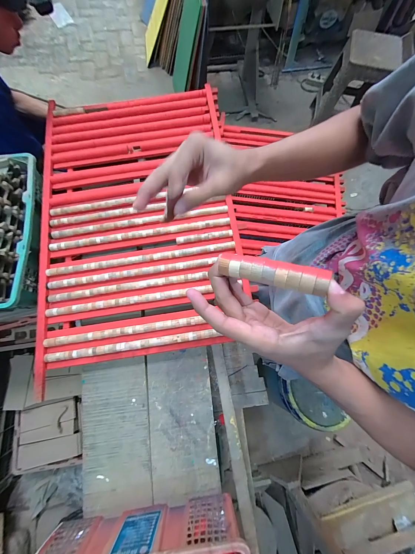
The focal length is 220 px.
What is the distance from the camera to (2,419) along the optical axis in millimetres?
977

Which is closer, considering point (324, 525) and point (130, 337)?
point (130, 337)

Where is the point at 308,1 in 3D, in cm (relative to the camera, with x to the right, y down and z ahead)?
(75.8, -206.8, 165.6)

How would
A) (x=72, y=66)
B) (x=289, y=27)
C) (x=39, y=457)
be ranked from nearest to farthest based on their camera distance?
1. (x=39, y=457)
2. (x=289, y=27)
3. (x=72, y=66)

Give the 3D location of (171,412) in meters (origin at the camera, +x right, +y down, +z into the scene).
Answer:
(-0.102, 0.377, 0.616)

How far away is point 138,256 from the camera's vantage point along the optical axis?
65.2 cm

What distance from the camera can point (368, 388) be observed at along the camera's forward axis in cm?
23.4

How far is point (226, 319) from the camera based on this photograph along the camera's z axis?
19.6cm

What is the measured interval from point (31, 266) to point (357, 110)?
84.1 centimetres

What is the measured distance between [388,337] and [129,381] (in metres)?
0.62

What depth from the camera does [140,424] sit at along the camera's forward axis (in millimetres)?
606

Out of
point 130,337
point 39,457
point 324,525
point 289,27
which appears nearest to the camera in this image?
point 130,337

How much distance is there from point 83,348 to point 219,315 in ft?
1.82

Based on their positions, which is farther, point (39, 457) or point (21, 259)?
point (39, 457)

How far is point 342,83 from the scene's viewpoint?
4.477ft

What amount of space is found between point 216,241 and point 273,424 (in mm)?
1057

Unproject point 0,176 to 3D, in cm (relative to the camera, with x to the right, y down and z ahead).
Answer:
(-59.9, -29.0, 63.7)

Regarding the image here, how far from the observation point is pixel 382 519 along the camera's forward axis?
0.79m

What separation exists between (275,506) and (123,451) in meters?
0.93

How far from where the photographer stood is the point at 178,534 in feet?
1.51

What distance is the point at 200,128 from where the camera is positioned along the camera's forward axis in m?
0.77

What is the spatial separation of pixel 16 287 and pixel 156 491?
651 mm
